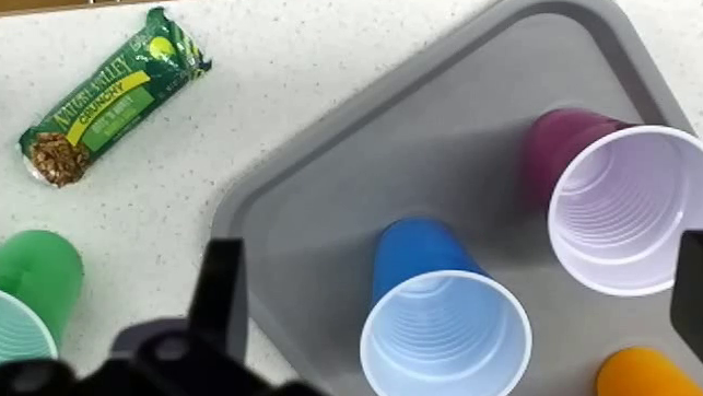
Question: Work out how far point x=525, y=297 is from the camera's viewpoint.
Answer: 22.1 in

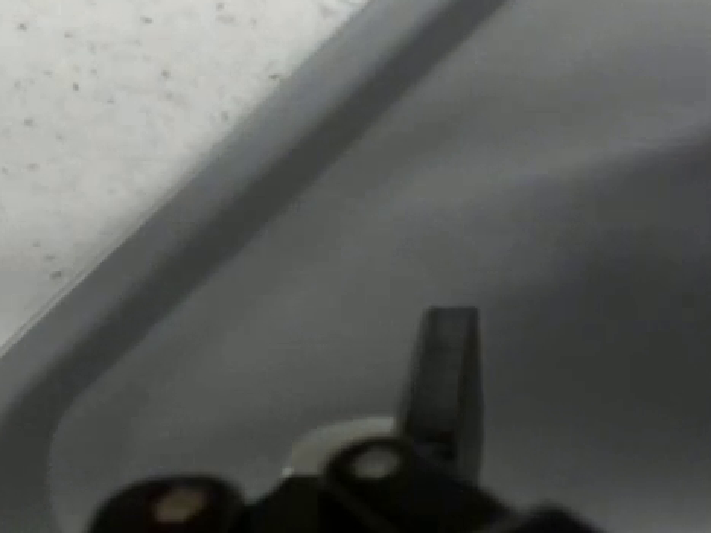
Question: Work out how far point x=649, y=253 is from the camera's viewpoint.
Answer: 10.0 in

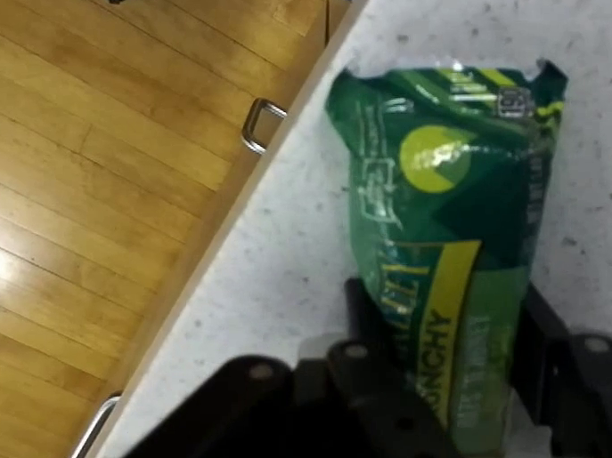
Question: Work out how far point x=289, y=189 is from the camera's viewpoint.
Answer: 6.2 in

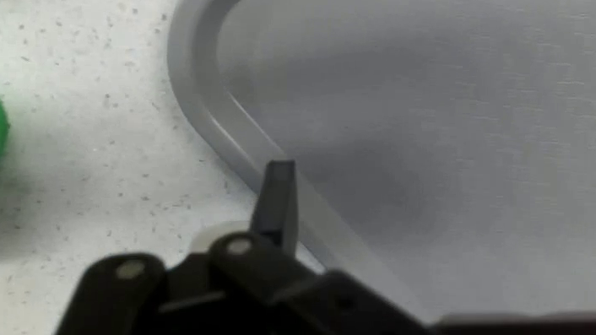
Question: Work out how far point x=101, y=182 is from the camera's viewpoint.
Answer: 13.4 in

